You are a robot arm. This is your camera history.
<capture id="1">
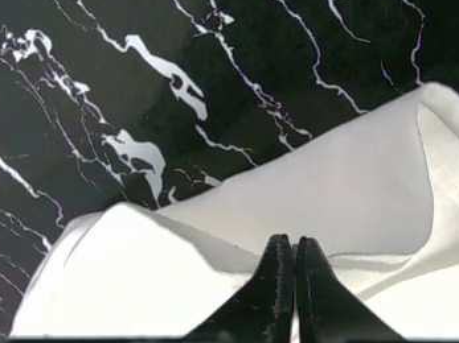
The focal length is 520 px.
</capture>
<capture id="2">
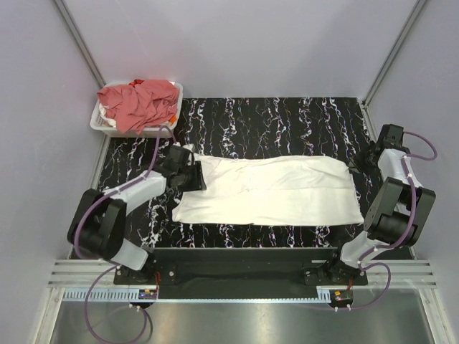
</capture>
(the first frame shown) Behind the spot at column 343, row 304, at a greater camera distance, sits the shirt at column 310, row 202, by 14.3 cm.
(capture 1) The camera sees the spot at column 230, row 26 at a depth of 21.7 cm.
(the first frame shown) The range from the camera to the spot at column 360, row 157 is 21.0 cm.
